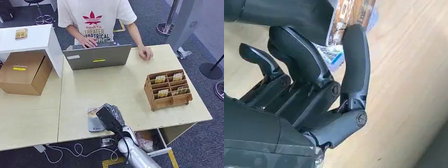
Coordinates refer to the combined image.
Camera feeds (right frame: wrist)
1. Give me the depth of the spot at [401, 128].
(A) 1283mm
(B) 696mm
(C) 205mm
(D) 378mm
(D) 378mm
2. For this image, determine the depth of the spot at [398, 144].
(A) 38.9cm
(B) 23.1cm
(A) 38.9cm
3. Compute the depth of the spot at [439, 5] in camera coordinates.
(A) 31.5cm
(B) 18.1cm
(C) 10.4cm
(A) 31.5cm
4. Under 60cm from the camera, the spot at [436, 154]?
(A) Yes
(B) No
(A) Yes
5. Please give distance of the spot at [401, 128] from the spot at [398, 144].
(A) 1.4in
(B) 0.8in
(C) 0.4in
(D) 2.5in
(A) 1.4in
